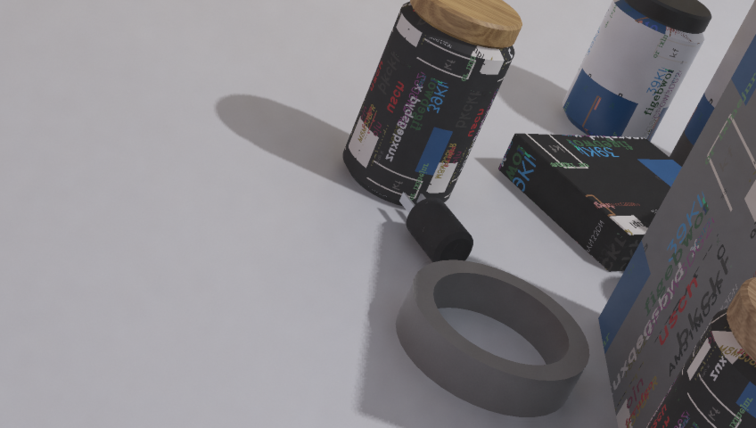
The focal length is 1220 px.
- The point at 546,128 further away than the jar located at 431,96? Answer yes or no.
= yes
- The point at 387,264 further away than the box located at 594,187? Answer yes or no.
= no
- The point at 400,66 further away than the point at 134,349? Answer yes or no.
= yes
